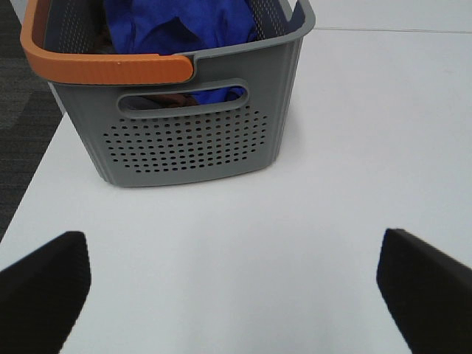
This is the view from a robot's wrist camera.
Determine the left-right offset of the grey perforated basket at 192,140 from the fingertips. left by 4.1 cm
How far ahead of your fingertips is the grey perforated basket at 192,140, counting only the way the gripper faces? about 26.3 cm
